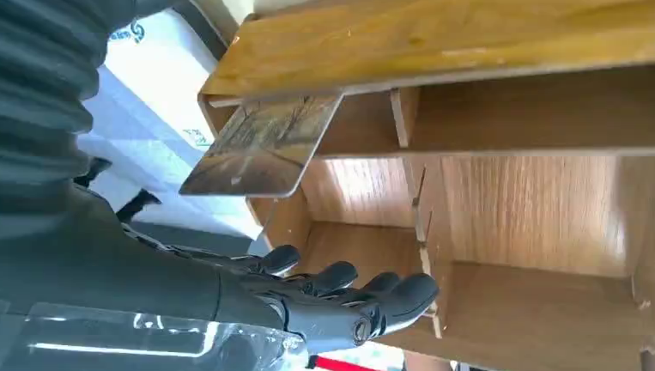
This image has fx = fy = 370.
How far is point (483, 303) from me, looking through this camera?
(A) 10.4 cm
(B) 22.1 cm
Answer: (B)
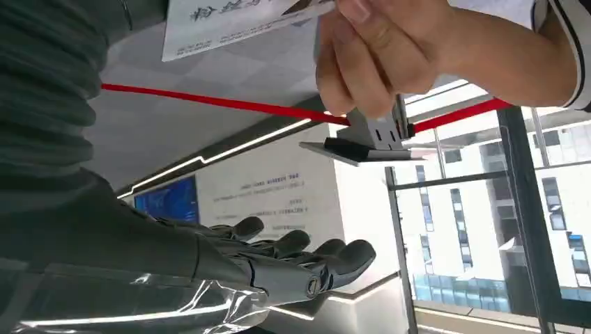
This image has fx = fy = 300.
How far is point (360, 284) from me, looking through this camera?
(A) 155.2 cm
(B) 218.5 cm
(C) 307.6 cm
(D) 433.0 cm
Answer: (C)
